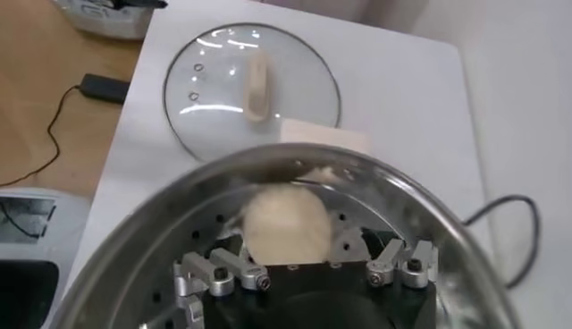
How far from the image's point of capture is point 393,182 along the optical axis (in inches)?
10.19

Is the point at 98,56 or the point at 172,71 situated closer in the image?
the point at 172,71

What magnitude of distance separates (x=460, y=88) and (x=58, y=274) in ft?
3.47

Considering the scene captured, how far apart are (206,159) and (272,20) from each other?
1.033 feet

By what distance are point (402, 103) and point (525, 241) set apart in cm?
29.6

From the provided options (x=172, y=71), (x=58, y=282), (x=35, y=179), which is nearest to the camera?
(x=172, y=71)

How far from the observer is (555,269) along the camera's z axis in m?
0.40

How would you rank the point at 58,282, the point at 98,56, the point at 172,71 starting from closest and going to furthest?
the point at 172,71 → the point at 58,282 → the point at 98,56

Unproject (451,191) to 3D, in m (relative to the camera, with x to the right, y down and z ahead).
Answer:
(0.281, 0.037, 0.503)

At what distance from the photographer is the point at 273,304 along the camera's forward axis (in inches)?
5.27

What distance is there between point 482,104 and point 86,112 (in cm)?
137.2

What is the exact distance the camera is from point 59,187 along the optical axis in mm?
1081

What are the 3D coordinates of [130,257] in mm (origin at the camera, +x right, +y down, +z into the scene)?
(-125, 69, 232)

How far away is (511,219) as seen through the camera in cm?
47.6

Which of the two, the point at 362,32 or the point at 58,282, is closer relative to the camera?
the point at 362,32

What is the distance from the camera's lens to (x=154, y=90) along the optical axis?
0.46 m

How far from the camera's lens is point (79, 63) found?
4.180 ft

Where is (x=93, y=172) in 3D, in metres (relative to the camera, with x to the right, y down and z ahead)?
(-0.750, 0.011, 1.123)

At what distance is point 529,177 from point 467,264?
0.34m

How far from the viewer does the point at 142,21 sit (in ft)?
4.08

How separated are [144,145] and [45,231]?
0.64 metres

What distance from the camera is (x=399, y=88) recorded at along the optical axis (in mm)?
559

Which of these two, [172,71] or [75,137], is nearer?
[172,71]
